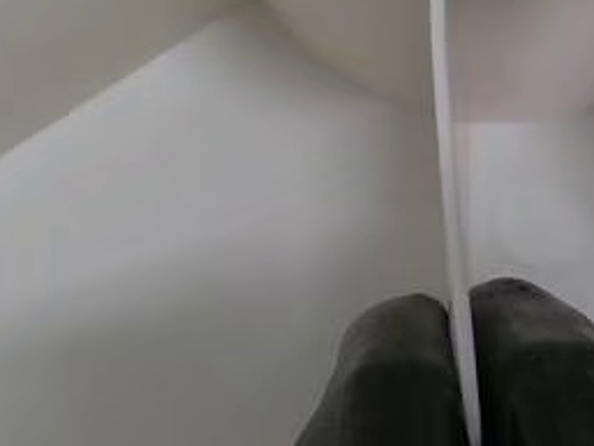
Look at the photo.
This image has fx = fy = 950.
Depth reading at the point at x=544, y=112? 120mm.
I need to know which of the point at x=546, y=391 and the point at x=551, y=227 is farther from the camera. The point at x=551, y=227.
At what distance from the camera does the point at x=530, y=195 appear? 116mm.
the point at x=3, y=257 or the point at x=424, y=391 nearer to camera The point at x=424, y=391.
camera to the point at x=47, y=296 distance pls 136mm.
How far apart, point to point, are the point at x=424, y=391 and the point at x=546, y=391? 9mm.
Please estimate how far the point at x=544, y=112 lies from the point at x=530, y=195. 12mm.
